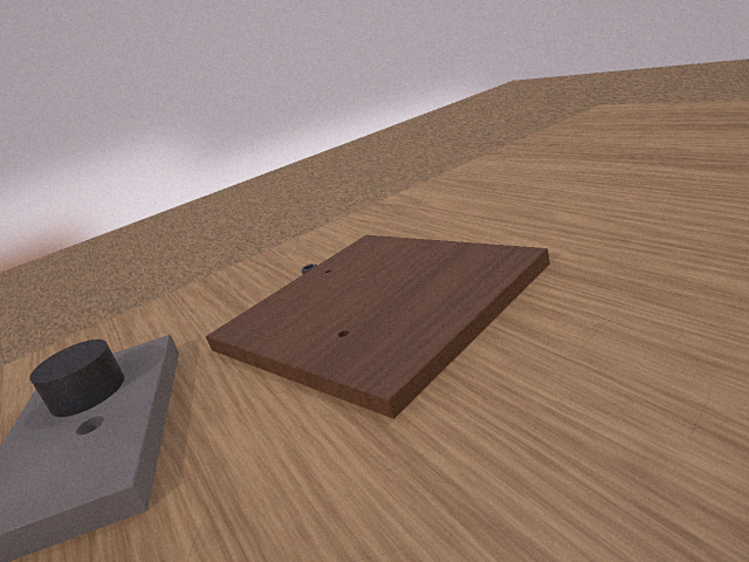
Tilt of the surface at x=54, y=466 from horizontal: 0°
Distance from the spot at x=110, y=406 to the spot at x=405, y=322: 137 mm
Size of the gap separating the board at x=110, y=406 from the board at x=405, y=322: 19 mm
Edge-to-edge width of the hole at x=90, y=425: 12 mm
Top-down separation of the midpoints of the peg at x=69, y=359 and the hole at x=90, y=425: 32 mm
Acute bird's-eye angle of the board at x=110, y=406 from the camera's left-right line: 76°
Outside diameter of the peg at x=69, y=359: 34 mm
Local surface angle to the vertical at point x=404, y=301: 90°
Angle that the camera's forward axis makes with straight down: 66°
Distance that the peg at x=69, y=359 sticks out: 19 mm
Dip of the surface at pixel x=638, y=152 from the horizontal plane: 0°
